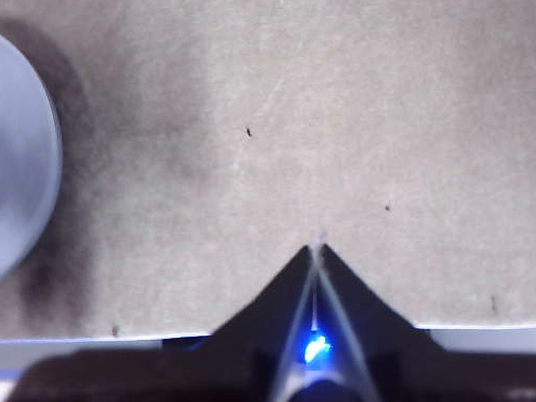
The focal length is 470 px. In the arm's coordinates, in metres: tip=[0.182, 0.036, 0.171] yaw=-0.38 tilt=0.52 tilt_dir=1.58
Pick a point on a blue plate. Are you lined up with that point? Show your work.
Blue plate: at (3, 167)
Spot straight below the gripper: (371, 234)
Error right in the picture ≈ -0.267 m
Error up in the picture ≈ 0.043 m
Picture right, in the arm's axes = (cos(yaw), sin(yaw)) = (cos(-0.38), sin(-0.38)) = (0.929, -0.371)
Picture up, in the arm's axes = (-sin(yaw), cos(yaw)) = (0.371, 0.929)
Move = error right * picture right + error up * picture up = -0.267 * (0.929, -0.371) + 0.043 * (0.371, 0.929) = (-0.232, 0.139) m
Target = tip + move = (0.182, 0.036) + (-0.232, 0.139) = (-0.050, 0.175) m
Length of the move = sqrt((-0.232)^2 + 0.139^2) = 0.270 m
Lined up (within 0.02 m)? 0.270 >= 0.02, so no
